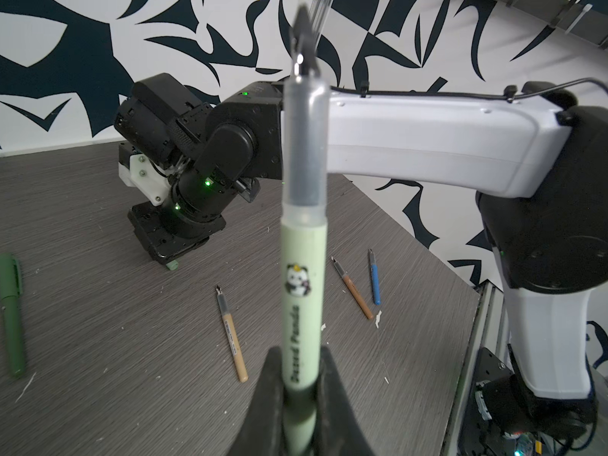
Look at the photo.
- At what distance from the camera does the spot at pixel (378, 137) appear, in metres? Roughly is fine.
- 0.19 m
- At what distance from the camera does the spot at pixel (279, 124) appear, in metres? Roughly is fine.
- 0.19 m
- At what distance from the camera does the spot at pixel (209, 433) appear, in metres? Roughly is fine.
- 0.28 m
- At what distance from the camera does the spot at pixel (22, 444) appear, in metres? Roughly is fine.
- 0.22 m
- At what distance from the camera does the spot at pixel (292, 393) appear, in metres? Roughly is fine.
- 0.08 m
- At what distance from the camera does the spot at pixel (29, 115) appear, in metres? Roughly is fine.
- 0.39 m
